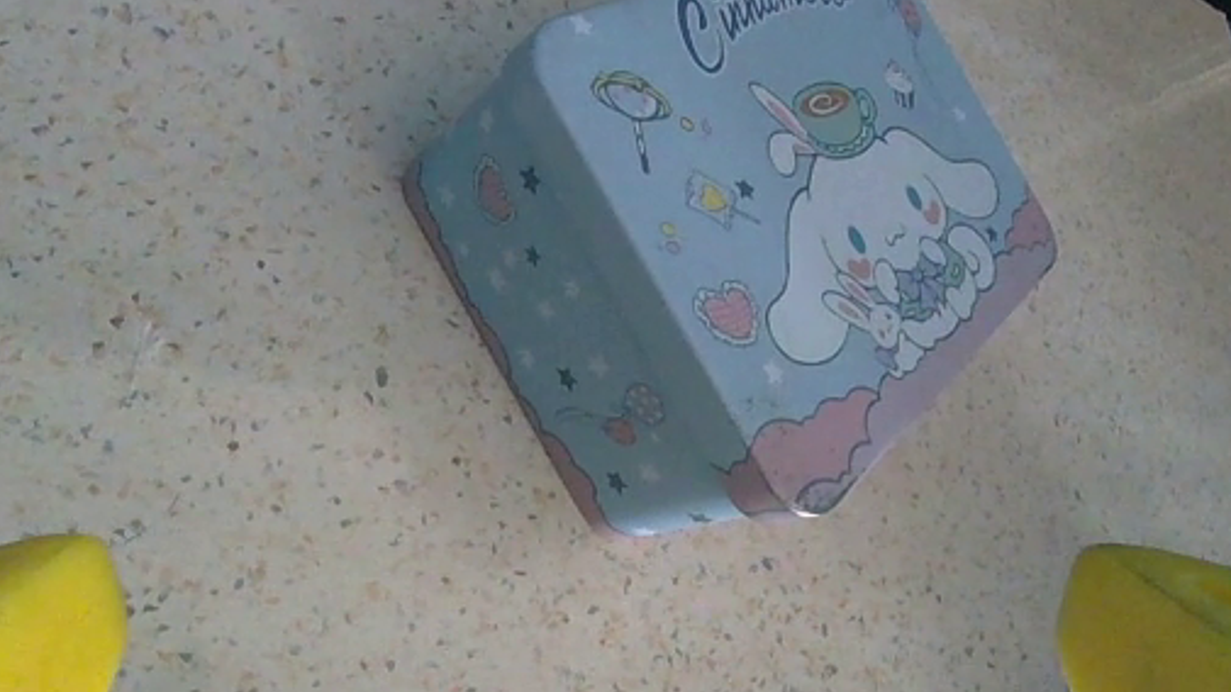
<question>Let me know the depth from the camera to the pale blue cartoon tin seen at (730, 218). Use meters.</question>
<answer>0.228 meters</answer>
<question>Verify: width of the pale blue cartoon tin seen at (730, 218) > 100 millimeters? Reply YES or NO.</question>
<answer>YES</answer>
